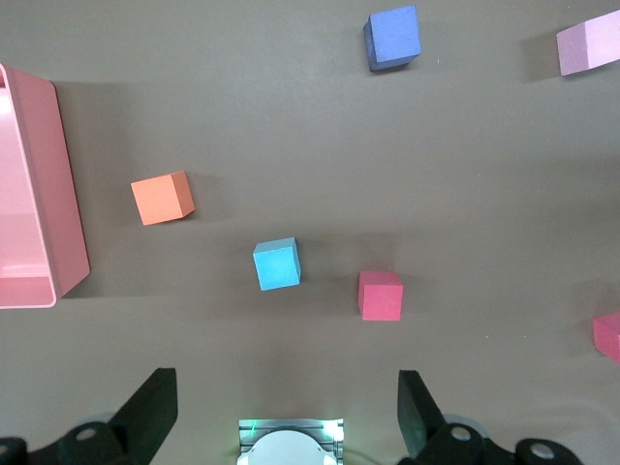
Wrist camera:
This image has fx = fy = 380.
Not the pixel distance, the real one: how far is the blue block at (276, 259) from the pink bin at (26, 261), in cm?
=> 41.7 cm
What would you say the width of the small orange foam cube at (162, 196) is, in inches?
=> 3.1 in
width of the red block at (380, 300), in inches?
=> 2.6 in
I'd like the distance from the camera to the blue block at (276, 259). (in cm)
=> 55.2 cm
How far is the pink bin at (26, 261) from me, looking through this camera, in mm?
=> 606 mm
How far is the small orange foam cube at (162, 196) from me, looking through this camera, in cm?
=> 52.5 cm
